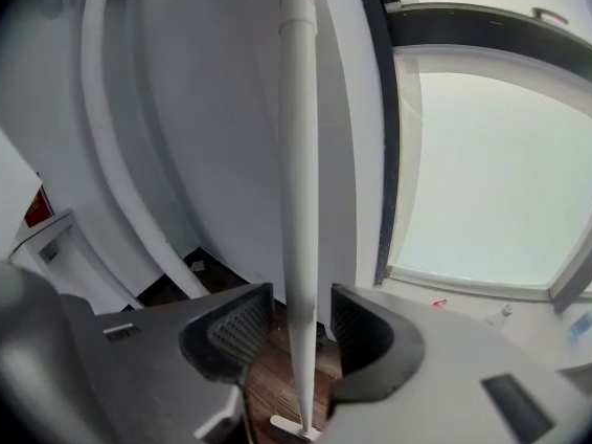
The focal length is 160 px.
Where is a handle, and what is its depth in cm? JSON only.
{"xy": [301, 206], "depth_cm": 7.3}
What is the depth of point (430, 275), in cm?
49.7
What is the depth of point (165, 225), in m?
0.797
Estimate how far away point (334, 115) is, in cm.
12.8
